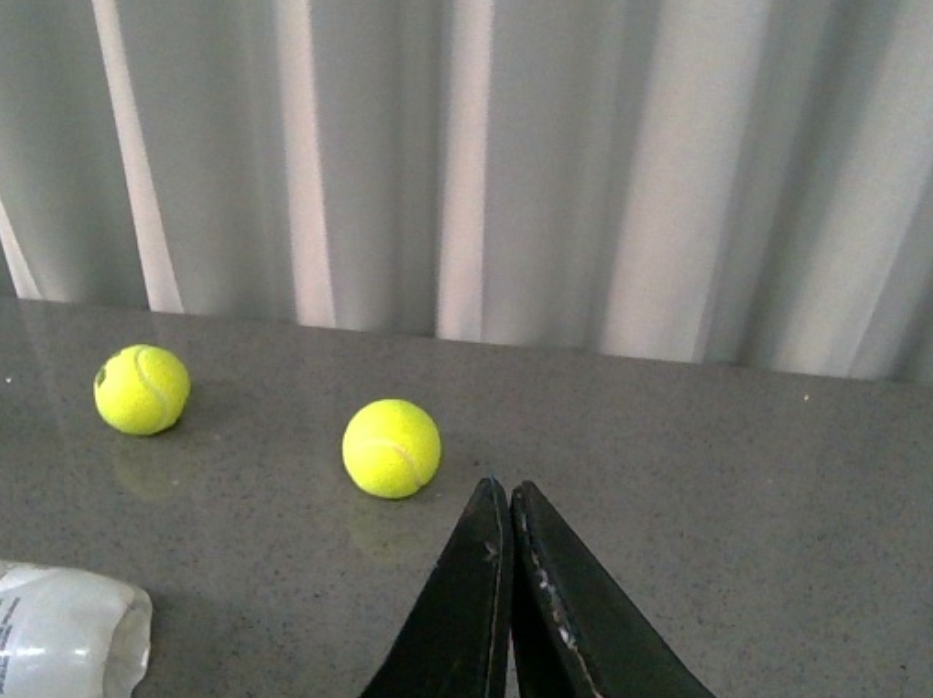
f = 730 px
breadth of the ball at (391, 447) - 6.6 centimetres
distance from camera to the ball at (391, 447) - 48.3 centimetres
